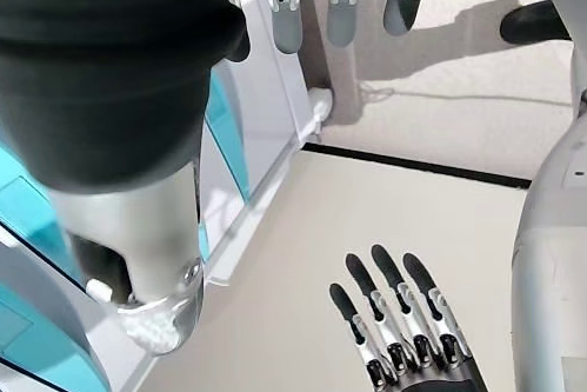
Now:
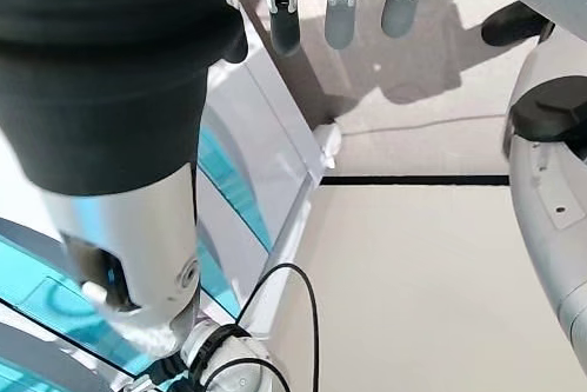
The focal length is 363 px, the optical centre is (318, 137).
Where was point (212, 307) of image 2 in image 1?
hidden
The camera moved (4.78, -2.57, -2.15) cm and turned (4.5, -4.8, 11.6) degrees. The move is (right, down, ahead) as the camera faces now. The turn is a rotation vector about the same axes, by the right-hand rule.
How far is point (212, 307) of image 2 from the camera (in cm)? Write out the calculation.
Match in image 1: hidden, so can't triangulate
Estimated depth ≈ 55.7 cm
